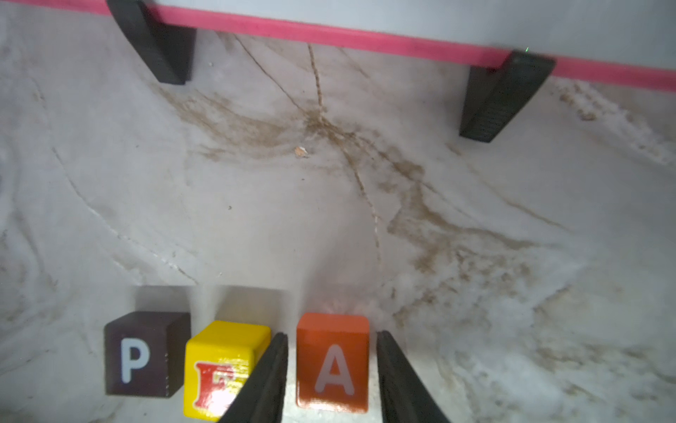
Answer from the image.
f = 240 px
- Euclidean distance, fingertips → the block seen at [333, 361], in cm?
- 0.7 cm
